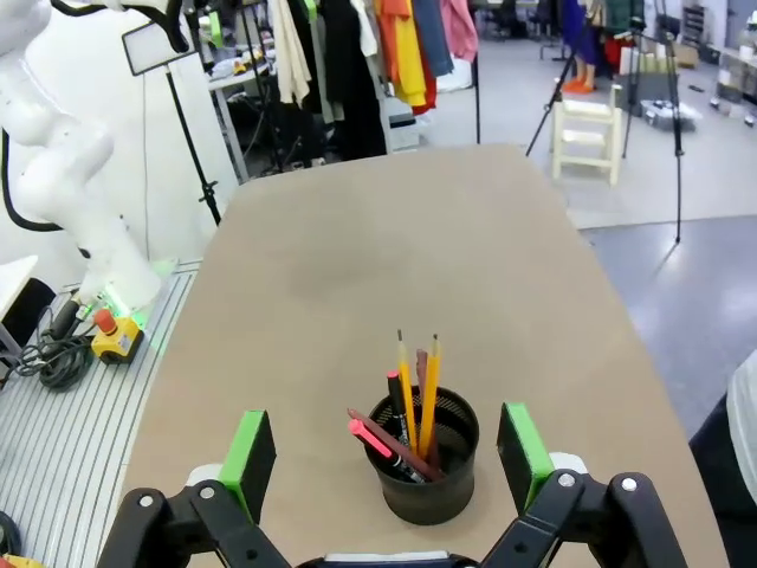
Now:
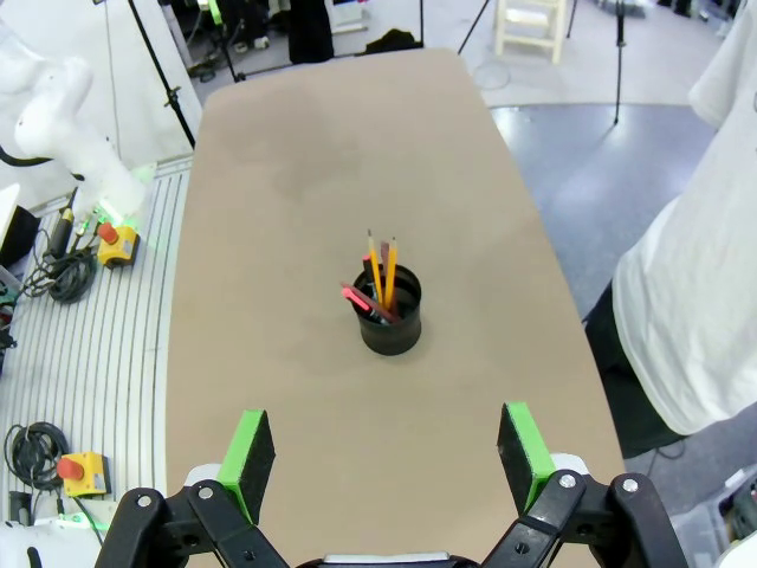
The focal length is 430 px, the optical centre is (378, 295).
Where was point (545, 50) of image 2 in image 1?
[603, 171]
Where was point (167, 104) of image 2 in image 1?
[202, 199]
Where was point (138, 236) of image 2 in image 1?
[143, 333]
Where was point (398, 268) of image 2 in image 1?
[442, 392]
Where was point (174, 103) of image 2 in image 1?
[210, 199]
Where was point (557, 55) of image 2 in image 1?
[615, 175]
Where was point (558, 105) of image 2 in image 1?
[619, 228]
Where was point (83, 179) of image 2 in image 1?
[89, 256]
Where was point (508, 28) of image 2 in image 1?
[564, 150]
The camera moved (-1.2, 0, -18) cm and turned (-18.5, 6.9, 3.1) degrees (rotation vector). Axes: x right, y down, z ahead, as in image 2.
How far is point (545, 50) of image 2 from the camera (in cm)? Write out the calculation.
Match in image 1: (603, 171)
Lens distortion: too large to triangulate
Depth ≈ 244.9 cm
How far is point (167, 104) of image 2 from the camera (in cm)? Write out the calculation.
Match in image 1: (202, 199)
Lens distortion: too large to triangulate
Depth ≈ 110.5 cm
